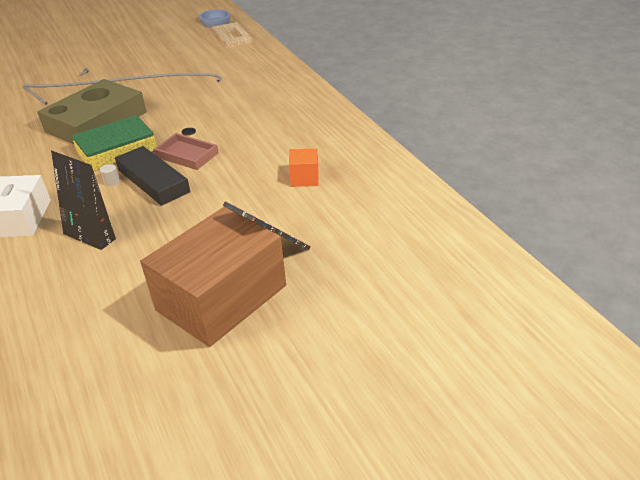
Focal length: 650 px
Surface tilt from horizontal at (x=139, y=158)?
0 degrees
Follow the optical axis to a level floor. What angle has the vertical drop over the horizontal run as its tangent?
40 degrees
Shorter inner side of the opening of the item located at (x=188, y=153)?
4.0 cm
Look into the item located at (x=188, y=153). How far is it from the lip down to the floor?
0.9 cm
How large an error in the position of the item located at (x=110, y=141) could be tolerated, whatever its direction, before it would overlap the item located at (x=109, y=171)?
2.6 cm
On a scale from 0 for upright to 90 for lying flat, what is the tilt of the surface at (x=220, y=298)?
0 degrees
